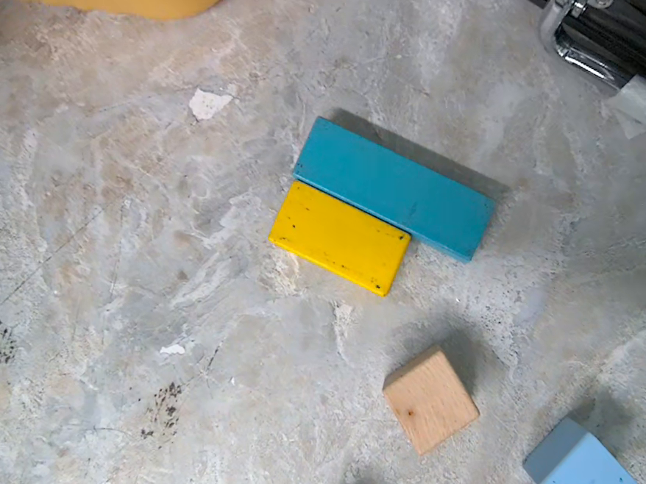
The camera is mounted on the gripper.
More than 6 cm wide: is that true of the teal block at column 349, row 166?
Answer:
No.
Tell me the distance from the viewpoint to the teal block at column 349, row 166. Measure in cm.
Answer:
22.8
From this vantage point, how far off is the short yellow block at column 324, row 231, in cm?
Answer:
22.5
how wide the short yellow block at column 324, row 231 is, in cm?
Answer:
2.9
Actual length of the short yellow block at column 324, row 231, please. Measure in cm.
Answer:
5.9
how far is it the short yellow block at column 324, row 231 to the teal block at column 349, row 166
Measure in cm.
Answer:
3.0
